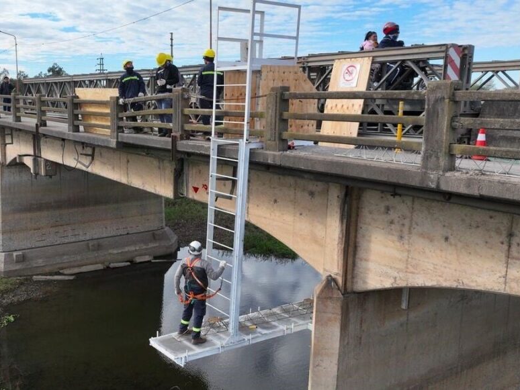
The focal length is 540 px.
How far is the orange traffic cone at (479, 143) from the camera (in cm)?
543.4
